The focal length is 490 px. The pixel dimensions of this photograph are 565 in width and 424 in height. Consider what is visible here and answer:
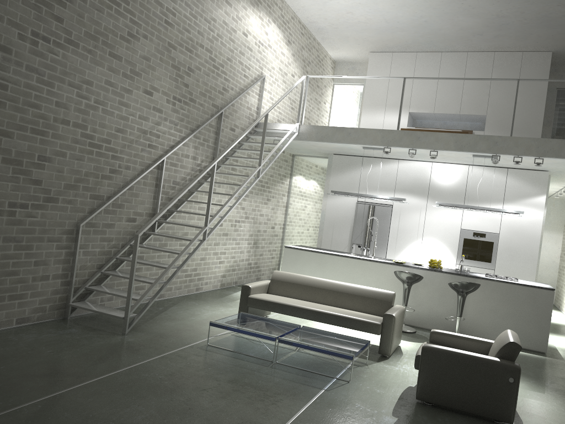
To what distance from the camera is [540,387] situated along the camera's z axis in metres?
5.54

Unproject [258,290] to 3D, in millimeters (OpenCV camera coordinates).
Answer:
(-336, 1102, 6857)

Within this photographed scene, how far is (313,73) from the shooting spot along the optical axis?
1236cm

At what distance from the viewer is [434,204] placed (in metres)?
9.84

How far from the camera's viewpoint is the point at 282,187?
11.4 meters

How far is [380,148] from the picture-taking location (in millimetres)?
9042

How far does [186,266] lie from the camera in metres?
8.05

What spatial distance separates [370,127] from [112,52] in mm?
7904

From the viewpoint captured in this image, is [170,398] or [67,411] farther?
[170,398]

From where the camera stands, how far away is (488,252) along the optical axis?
941 cm

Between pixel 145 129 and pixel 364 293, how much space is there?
3748mm

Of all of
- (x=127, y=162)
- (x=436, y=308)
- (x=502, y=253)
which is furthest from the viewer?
(x=502, y=253)

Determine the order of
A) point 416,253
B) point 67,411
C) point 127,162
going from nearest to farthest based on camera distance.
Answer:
point 67,411
point 127,162
point 416,253

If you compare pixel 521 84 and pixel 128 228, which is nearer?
pixel 128 228

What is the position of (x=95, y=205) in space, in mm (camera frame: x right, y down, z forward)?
(-2304, -85, 6018)

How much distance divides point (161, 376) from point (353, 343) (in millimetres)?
2109

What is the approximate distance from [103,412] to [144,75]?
4.52 meters

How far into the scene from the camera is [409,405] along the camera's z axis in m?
4.42

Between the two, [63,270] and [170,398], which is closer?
[170,398]

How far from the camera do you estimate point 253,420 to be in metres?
3.66

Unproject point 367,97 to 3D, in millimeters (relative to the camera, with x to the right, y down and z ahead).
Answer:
(2189, -2959, 12647)

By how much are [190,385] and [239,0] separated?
6783mm

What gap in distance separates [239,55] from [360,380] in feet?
20.2
